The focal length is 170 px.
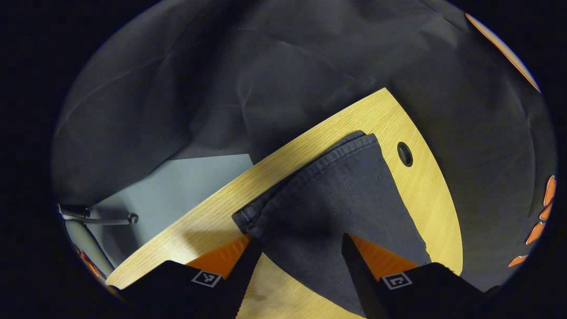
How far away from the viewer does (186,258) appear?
4.36 inches

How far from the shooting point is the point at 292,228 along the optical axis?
5.81 inches

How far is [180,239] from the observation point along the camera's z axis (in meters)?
0.116

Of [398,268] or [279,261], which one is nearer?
[398,268]

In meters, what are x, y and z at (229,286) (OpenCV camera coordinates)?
(-0.032, 0.076, 0.063)

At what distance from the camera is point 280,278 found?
13.3 cm

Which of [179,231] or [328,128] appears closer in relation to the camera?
[179,231]

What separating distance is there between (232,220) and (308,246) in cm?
7.8

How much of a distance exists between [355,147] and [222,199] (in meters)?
0.163

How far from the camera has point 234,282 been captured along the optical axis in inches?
2.81

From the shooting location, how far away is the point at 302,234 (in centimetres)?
14.8

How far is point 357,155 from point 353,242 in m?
0.121

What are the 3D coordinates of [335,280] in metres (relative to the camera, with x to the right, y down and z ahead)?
(0.053, 0.153, 0.135)

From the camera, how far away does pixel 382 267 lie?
0.069m

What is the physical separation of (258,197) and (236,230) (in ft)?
0.133

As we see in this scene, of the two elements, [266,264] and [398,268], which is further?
[266,264]

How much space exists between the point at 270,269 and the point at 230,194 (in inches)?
3.61

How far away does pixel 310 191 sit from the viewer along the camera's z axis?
162 mm

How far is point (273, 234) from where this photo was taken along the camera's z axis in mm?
142

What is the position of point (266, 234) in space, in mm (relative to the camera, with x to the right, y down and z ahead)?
(-17, 77, 140)

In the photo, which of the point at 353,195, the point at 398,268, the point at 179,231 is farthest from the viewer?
the point at 353,195

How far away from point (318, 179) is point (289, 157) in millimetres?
39

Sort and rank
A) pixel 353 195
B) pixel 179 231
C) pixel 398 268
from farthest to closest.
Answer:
pixel 353 195, pixel 179 231, pixel 398 268
